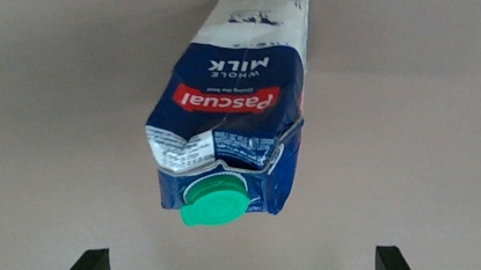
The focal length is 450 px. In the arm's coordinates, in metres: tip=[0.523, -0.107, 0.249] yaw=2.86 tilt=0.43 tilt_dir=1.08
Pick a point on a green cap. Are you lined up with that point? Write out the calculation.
Green cap: at (217, 199)
Going straight down, the gripper lands at: (258, 161)
Offset right in the image ~ -0.021 m
Offset up in the image ~ -0.025 m
Image right, in the arm's axes = (cos(yaw), sin(yaw)) = (cos(2.86), sin(2.86)) = (-0.961, 0.278)
Image up, in the arm's axes = (-sin(yaw), cos(yaw)) = (-0.278, -0.961)
Move = offset right * image right + offset up * image up = -0.021 * (-0.961, 0.278) + (-0.025) * (-0.278, -0.961) = (0.027, 0.018) m
Target = tip + move = (0.523, -0.107) + (0.027, 0.018) = (0.550, -0.089) m
Length of the move = sqrt(0.027**2 + 0.018**2) = 0.032 m
Lined up (within 0.02 m)? 0.032 >= 0.02, so no
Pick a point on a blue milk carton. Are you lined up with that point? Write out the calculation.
Blue milk carton: at (225, 123)
Going straight down, the gripper lands at: (258, 161)
Offset right in the image ~ -0.017 m
Offset up in the image ~ 0.012 m
Image right, in the arm's axes = (cos(yaw), sin(yaw)) = (cos(2.86), sin(2.86)) = (-0.961, 0.278)
Image up, in the arm's axes = (-sin(yaw), cos(yaw)) = (-0.278, -0.961)
Move = offset right * image right + offset up * image up = -0.017 * (-0.961, 0.278) + 0.012 * (-0.278, -0.961) = (0.013, -0.016) m
Target = tip + move = (0.523, -0.107) + (0.013, -0.016) = (0.536, -0.123) m
Length of the move = sqrt(0.013**2 + (-0.016)**2) = 0.021 m
Lined up (within 0.02 m)? 0.021 >= 0.02, so no
